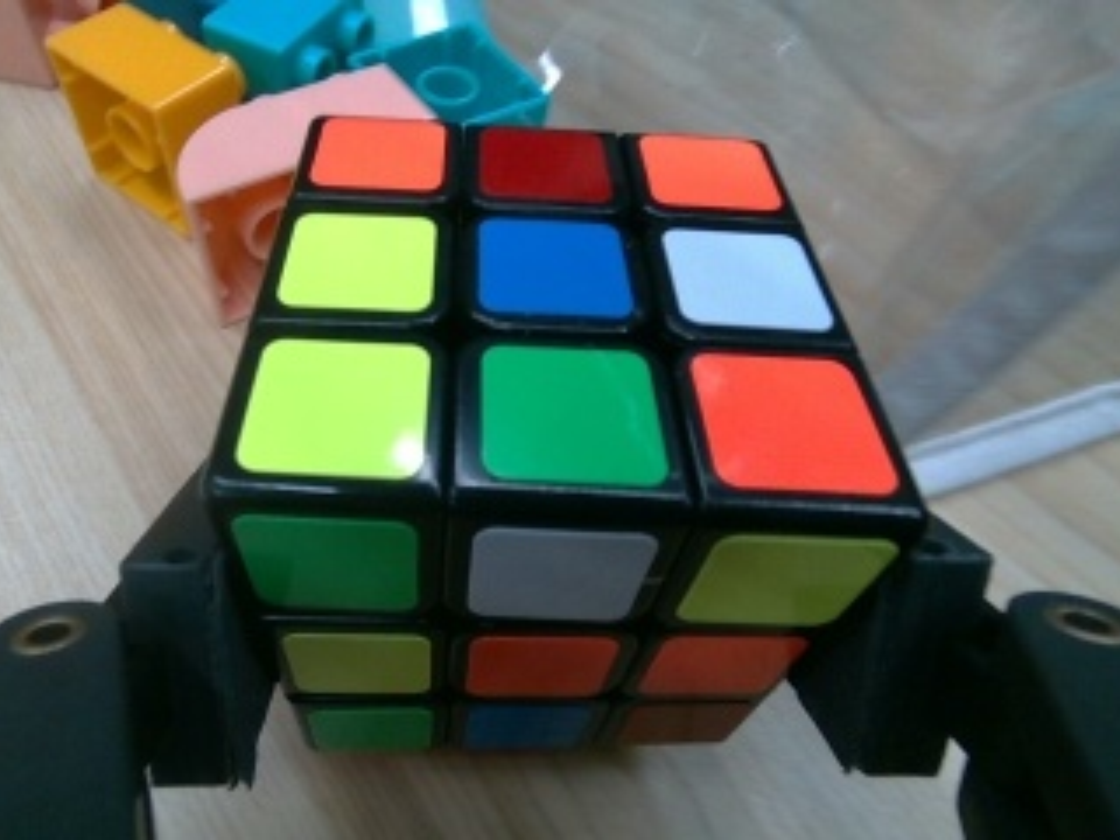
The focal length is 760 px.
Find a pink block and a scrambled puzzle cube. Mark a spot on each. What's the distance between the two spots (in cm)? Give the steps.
Pink block: pixel (243, 194), depth ≈ 12.7 cm
Scrambled puzzle cube: pixel (554, 400), depth ≈ 6.9 cm
Difference across the image ≈ 5.7 cm
Depth difference = 12.7 − 6.9 = 5.8 cm
Distance = √(difference across the image² + depth difference²) = √(5.7² + 5.8²) = 8.1 cm
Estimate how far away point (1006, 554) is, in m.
0.135
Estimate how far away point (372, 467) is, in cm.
6.3
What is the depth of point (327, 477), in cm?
6.2
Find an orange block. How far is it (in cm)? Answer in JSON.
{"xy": [145, 106], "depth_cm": 13.6}
